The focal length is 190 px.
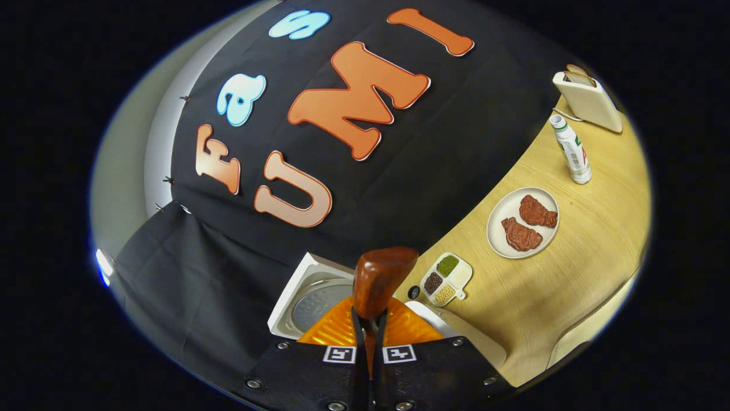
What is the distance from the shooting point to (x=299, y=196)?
677mm

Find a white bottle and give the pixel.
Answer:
(571,150)

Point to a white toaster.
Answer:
(589,100)

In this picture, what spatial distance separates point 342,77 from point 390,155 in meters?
0.32

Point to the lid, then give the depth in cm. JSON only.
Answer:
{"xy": [315, 301], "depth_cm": 28.9}

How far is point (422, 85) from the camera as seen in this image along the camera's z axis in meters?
0.43

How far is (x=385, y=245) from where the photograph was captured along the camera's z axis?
2.589 ft

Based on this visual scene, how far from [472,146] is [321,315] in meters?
0.68

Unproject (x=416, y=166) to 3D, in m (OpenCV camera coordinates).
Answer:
(0.165, -0.142, 0.582)

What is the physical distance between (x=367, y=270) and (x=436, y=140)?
56.7cm

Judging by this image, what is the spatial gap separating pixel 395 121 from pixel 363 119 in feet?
0.31

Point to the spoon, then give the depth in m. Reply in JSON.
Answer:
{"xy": [380, 277], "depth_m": 0.077}

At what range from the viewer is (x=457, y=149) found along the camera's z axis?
53.3cm

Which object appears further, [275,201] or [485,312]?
[275,201]

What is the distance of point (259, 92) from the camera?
45.8 centimetres

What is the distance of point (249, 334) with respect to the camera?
1.537 feet

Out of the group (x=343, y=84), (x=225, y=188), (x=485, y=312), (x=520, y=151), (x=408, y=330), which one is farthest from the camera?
(x=225, y=188)

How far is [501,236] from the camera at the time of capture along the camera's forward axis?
1.289ft

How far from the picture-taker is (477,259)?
0.45m

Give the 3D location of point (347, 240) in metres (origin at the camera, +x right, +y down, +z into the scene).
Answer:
(-0.075, 0.166, 0.787)
